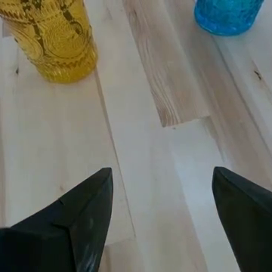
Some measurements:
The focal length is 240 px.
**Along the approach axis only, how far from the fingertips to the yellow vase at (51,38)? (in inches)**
4.3 inches

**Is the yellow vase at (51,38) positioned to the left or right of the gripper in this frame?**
left

